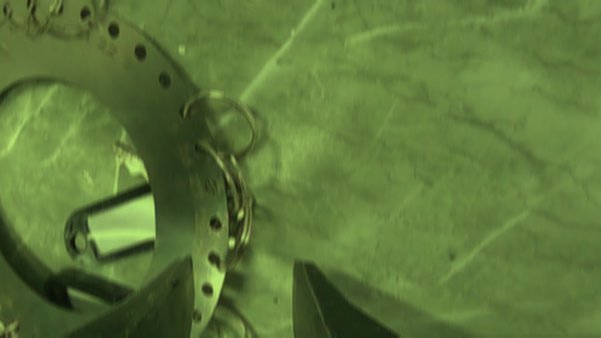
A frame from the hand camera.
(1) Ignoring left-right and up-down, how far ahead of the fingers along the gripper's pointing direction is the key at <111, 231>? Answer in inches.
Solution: 1.1 inches
